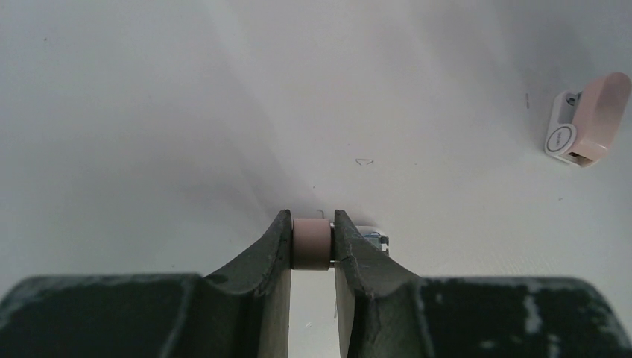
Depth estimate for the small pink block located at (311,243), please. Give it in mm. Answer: Along the camera's viewing axis, the small pink block located at (311,243) is 134 mm out.
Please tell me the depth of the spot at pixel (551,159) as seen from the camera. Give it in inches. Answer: In this image, the depth of the spot at pixel (551,159) is roughly 9.9 in.
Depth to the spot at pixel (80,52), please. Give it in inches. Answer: The depth of the spot at pixel (80,52) is 8.5 in.
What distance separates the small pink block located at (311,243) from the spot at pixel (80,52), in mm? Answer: The straight-line distance between the small pink block located at (311,243) and the spot at pixel (80,52) is 212 mm.
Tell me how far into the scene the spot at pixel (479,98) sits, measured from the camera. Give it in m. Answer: The spot at pixel (479,98) is at a depth of 0.253 m.
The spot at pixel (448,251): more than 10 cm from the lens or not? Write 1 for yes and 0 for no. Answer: 1
